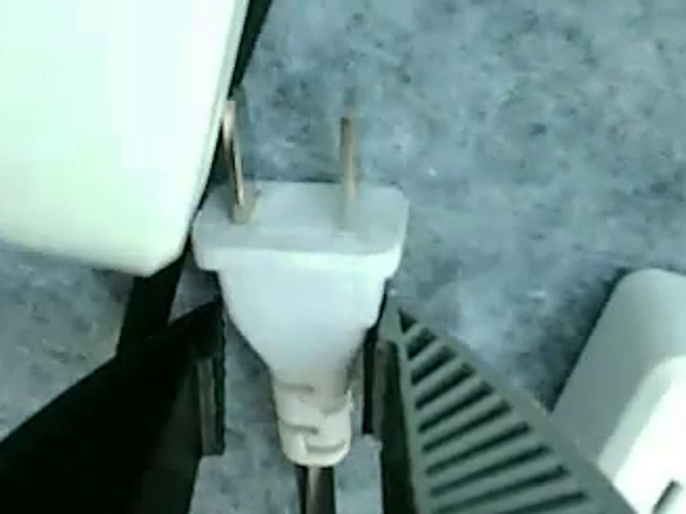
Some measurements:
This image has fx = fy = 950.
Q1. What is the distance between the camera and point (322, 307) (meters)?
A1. 0.112 meters, roughly.

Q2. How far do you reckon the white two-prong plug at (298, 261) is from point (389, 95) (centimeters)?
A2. Around 2.1 centimeters.

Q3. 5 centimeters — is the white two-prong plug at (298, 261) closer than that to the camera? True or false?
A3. false

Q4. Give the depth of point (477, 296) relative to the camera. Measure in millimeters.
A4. Roughly 123 millimeters from the viewpoint.

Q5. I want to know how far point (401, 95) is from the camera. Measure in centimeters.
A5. 10.7 centimeters or so.

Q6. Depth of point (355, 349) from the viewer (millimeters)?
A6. Point (355, 349) sits about 117 millimeters away.

